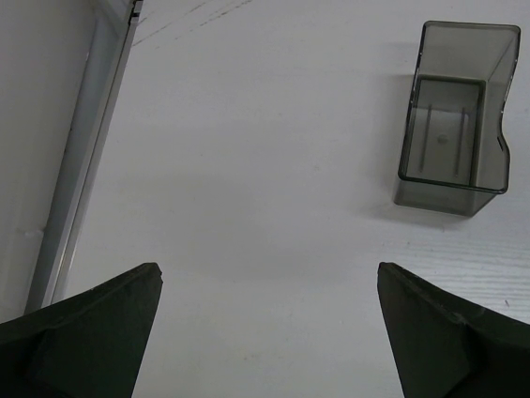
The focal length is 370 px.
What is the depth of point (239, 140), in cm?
39.4
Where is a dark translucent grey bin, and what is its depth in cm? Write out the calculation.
Pixel: (453, 168)
Edge pixels: (448, 212), (476, 24)
Size in the image = √((476 - 448)² + (212 - 24)²) = 190 px
Actual size ≈ 16.7 cm
Depth = focal length × actual size / size in the image = 370 × 16.7 / 190 = 32.5 cm
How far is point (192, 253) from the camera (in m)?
0.36
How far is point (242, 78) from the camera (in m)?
0.42
